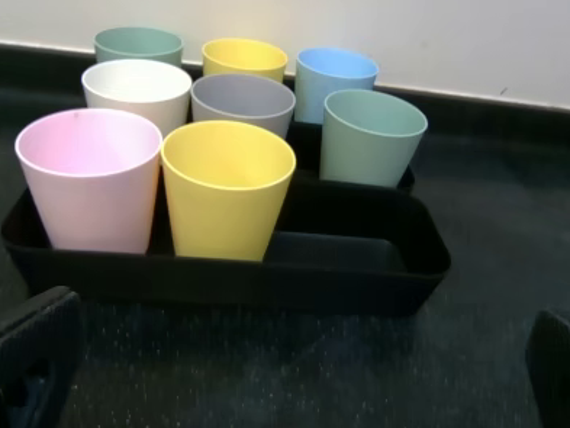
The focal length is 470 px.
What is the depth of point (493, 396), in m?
0.256
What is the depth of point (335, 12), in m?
0.447
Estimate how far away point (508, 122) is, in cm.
50.7
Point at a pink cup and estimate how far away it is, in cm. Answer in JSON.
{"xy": [89, 182], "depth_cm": 22.9}
